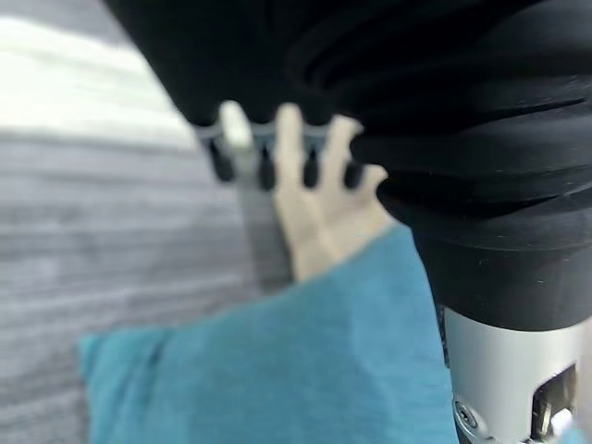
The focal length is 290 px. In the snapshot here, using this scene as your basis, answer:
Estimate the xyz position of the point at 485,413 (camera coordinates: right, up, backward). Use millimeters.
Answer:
(58, -55, -92)

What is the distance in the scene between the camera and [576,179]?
0.179 feet

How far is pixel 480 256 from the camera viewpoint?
0.232ft

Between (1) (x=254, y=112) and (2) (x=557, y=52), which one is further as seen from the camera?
(1) (x=254, y=112)

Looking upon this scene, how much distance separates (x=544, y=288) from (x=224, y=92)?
0.100 metres

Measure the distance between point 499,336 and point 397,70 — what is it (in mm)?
72

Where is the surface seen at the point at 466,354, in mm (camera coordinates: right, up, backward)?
(50, -35, -88)

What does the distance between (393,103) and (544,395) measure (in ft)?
0.295

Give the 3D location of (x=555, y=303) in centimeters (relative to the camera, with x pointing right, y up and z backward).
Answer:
(6.1, -1.6, -7.0)

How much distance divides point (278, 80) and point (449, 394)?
0.497 feet

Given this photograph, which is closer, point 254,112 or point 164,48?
point 164,48

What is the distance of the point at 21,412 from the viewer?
7.99 inches

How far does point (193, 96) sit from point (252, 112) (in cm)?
1.8

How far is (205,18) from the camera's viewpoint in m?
0.064

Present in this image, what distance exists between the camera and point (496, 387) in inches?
3.38

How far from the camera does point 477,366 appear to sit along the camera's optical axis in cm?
8.7

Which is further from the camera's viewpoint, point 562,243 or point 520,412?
point 520,412

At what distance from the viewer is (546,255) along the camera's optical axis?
6.5 centimetres

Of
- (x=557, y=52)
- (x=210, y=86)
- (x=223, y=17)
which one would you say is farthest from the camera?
(x=210, y=86)

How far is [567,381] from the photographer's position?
0.258 ft

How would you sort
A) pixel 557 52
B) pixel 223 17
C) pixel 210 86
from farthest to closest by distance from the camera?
pixel 210 86 > pixel 223 17 > pixel 557 52

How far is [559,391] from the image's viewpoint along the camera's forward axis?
0.263ft

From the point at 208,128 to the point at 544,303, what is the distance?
11.4 centimetres
